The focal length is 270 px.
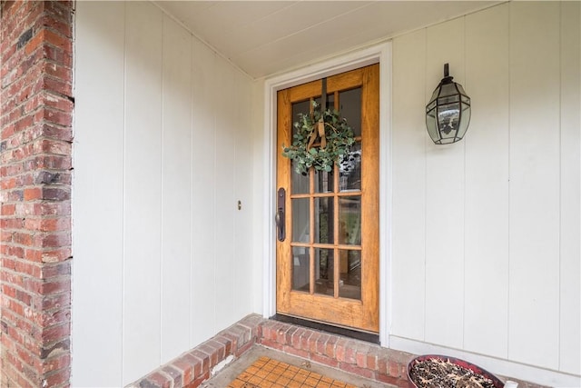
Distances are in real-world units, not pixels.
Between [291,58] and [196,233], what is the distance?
4.79 feet

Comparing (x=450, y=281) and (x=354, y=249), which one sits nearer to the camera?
(x=450, y=281)

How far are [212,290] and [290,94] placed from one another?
1644mm

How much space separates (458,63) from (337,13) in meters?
0.79

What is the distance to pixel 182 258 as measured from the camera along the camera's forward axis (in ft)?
5.44

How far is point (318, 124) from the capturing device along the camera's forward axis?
2.01 meters

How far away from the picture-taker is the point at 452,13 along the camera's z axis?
1.59 m

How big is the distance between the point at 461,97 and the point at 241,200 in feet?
5.32

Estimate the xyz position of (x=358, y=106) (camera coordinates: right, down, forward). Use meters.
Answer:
(0.50, -0.64, 1.98)

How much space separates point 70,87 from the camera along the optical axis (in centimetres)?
117

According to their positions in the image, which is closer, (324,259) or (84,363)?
(84,363)

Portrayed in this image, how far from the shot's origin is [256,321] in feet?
6.94

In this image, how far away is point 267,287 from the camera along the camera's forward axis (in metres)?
2.22

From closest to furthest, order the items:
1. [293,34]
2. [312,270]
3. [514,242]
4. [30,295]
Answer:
[30,295]
[514,242]
[293,34]
[312,270]

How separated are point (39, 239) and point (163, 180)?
60 cm

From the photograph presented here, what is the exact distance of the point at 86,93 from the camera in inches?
47.9

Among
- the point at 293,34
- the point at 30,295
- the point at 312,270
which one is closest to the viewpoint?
the point at 30,295

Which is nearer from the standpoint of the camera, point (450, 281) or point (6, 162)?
point (6, 162)

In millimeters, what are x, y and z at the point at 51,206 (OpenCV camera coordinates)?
(-980, 52, 1102)

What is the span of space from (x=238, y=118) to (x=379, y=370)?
1985mm

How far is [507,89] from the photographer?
149 centimetres

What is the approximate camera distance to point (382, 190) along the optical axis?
179 centimetres

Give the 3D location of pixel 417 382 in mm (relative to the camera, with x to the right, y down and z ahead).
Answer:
(591, 876, 1254)
